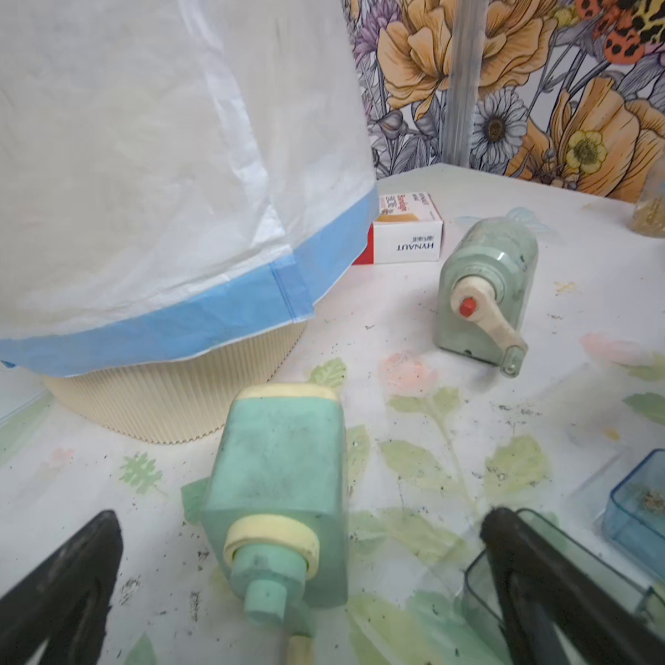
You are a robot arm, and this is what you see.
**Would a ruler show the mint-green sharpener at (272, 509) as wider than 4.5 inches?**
no

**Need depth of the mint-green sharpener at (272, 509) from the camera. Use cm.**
~13.4 centimetres

